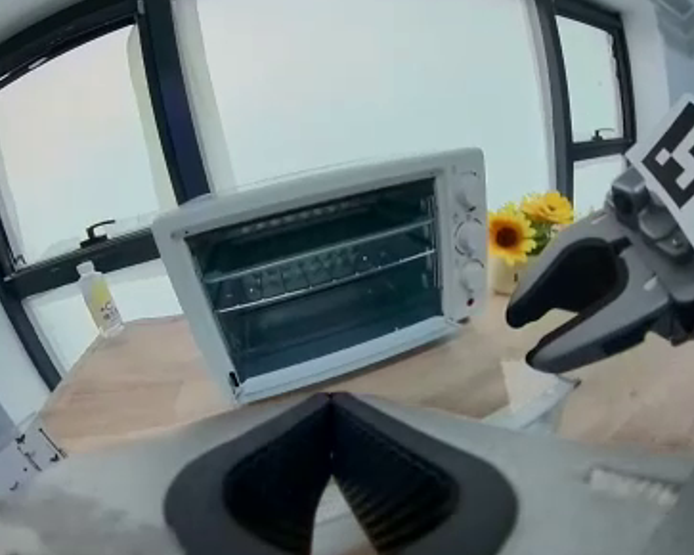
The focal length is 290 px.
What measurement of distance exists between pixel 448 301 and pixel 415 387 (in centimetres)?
14.0

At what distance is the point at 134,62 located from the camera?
26.06 inches

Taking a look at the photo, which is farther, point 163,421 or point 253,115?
point 253,115

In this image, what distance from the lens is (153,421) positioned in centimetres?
36.1

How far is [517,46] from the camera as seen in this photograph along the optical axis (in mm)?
1033

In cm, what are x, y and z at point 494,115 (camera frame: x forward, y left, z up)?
(112.5, -68.5, 71.3)

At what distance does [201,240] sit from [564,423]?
1.554 feet

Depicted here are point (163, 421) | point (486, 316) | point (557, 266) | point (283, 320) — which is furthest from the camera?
point (283, 320)

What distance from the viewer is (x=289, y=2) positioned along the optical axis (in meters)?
0.74

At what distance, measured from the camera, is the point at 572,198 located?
1361 millimetres

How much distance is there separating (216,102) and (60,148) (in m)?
0.64

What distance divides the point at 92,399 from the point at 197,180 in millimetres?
688

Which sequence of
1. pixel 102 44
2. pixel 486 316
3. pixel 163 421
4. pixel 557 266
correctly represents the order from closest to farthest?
pixel 557 266, pixel 163 421, pixel 486 316, pixel 102 44

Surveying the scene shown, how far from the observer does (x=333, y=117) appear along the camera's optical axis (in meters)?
0.95

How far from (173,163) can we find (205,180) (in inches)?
4.93

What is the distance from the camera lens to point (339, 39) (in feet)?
2.75

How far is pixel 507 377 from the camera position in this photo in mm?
358

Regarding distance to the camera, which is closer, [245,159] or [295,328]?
[295,328]

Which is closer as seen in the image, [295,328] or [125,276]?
[295,328]

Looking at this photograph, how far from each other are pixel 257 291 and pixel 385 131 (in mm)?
916

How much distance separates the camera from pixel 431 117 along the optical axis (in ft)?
3.44

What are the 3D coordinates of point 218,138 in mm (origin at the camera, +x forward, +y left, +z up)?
(879, 448, 484)

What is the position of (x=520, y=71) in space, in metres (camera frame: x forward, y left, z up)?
(1.084, -0.865, 0.956)
